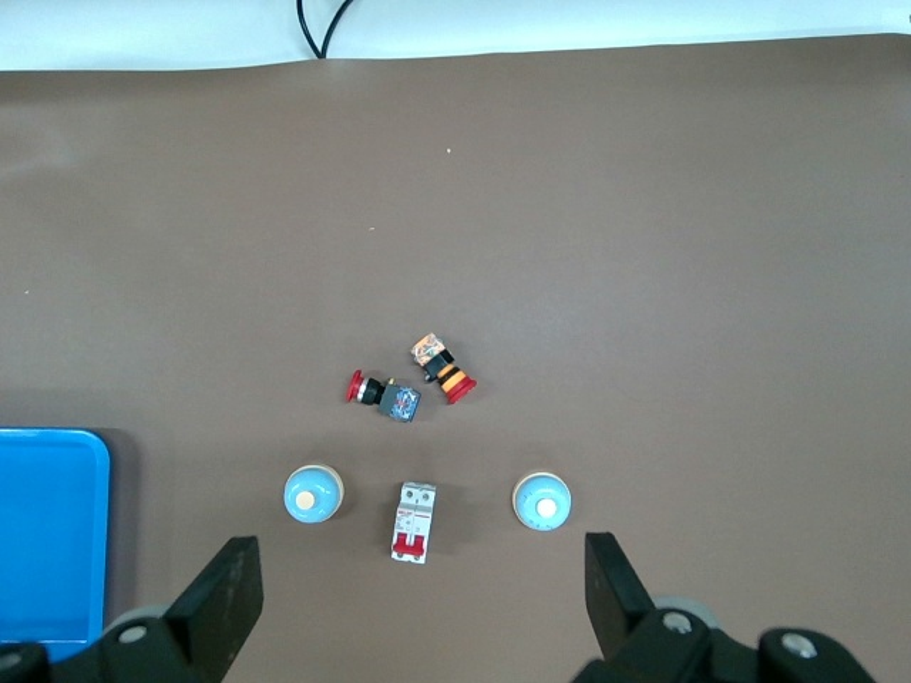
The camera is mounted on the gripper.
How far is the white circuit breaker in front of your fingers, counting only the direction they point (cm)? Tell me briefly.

It's 39.3 cm.

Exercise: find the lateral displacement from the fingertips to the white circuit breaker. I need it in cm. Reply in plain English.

Roughly 3.0 cm to the left for the white circuit breaker.

